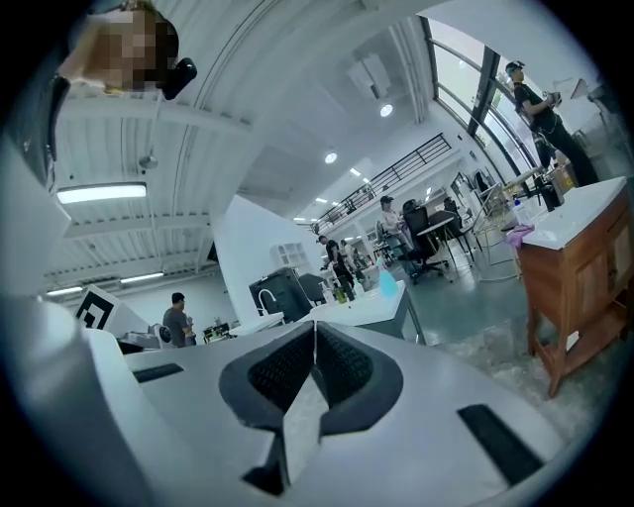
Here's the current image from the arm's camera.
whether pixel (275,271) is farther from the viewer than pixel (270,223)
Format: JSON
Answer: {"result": false}
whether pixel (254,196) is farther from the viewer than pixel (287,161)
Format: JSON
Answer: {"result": true}
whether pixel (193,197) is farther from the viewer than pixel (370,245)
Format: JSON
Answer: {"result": false}
